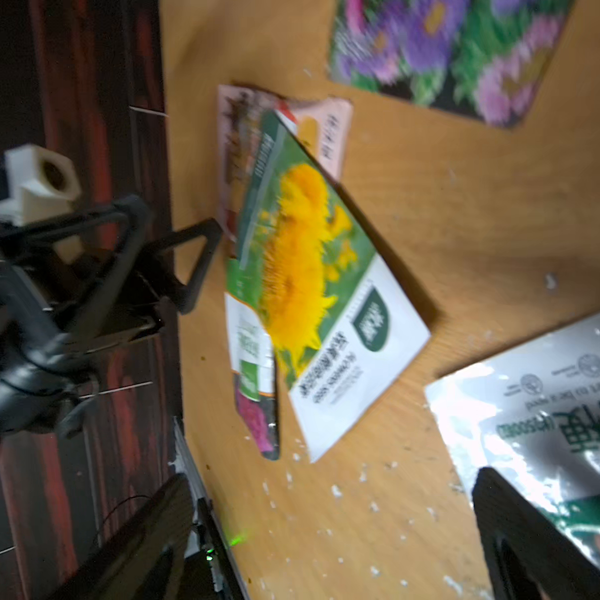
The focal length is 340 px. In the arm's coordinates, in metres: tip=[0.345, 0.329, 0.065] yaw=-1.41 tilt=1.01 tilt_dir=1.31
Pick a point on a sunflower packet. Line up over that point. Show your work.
Sunflower packet: at (320, 313)
Where the gripper would land: (452, 432)
Offset right in the image ≈ -0.084 m
Offset up in the image ≈ 0.031 m
Image right, in the arm's axes = (cos(yaw), sin(yaw)) = (cos(-1.41), sin(-1.41)) = (0.160, -0.987)
Image up, in the arm's axes = (-sin(yaw), cos(yaw)) = (0.987, 0.160)
Move = offset right · image right + offset up · image up = -0.084 · (0.160, -0.987) + 0.031 · (0.987, 0.160) = (0.017, 0.088) m
New position = tip + move = (0.345, 0.329) + (0.017, 0.088) = (0.362, 0.417) m
Length of the move = √(0.017² + 0.088²) = 0.090 m
Lined up to begin with (within 0.02 m)? 0.090 ≥ 0.02, so no
